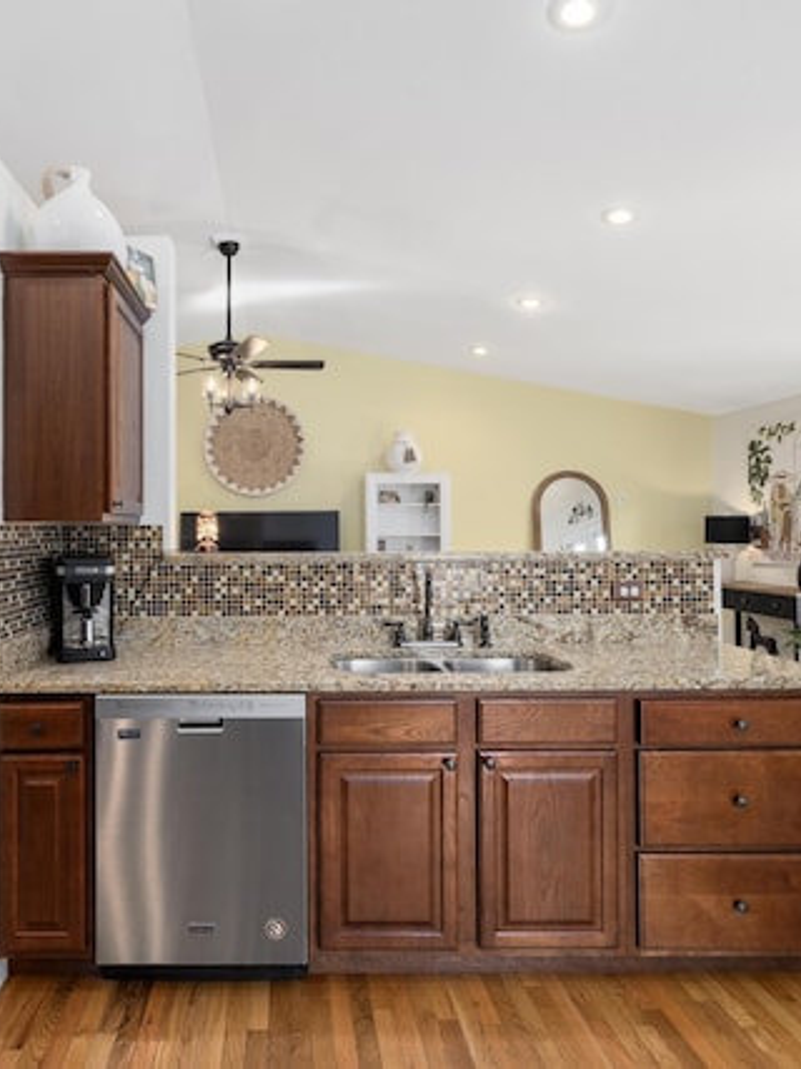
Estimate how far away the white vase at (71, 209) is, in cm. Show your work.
Edges: (28, 243), (127, 243)
Real size ≈ 28.9 cm
Size in pixels = 127 - 28 = 99 px
Focal length ≈ 840 px
Depth = focal length × real size / size in pixels = 840 × 28.9 / 99 = 245.2 cm
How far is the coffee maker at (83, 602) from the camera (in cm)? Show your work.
Edges: (83, 555), (84, 662)
Real size ≈ 34.4 cm
Size in pixels = √((84 - 83)² + (662 - 555)²) = 107 px
Depth = focal length × real size / size in pixels = 840 × 34.4 / 107 = 270.1 cm
